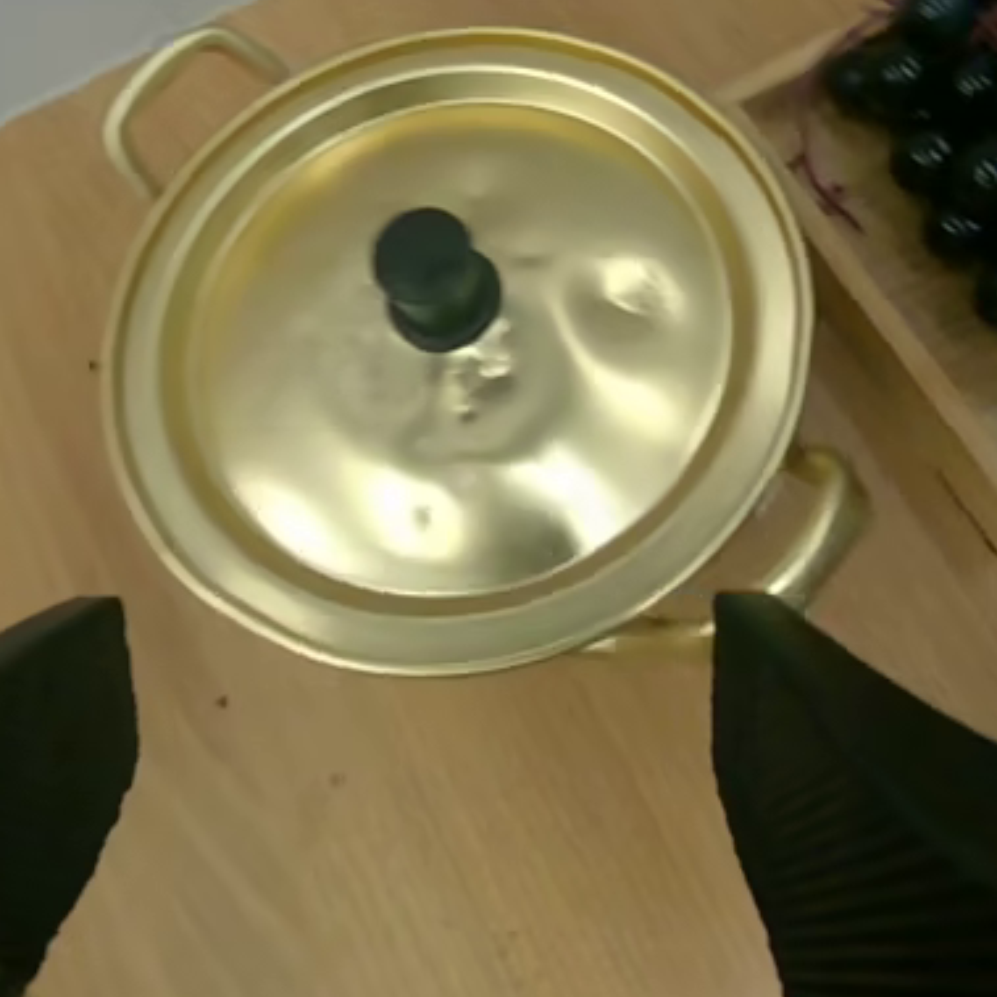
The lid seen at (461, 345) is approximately 17 centimetres in width.
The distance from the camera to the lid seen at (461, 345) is 24 centimetres.
